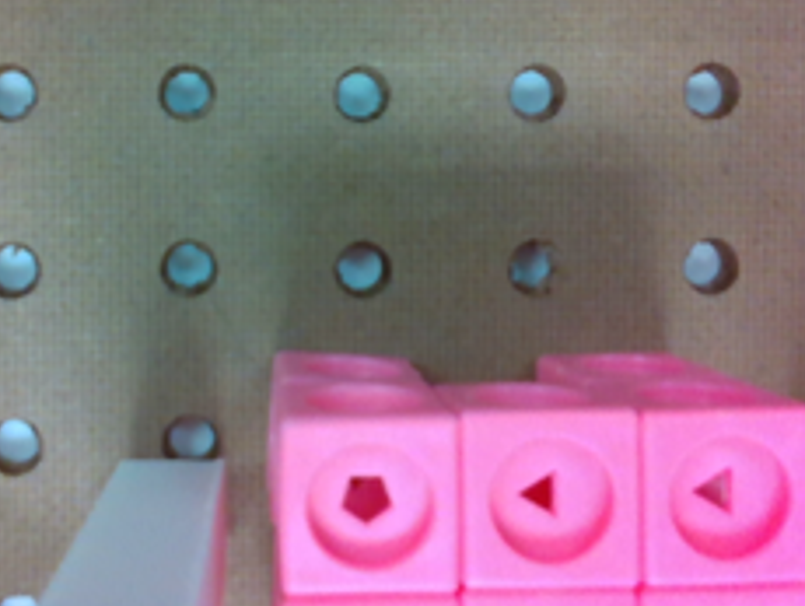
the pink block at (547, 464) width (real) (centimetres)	1.9
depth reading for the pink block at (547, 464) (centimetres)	11.8
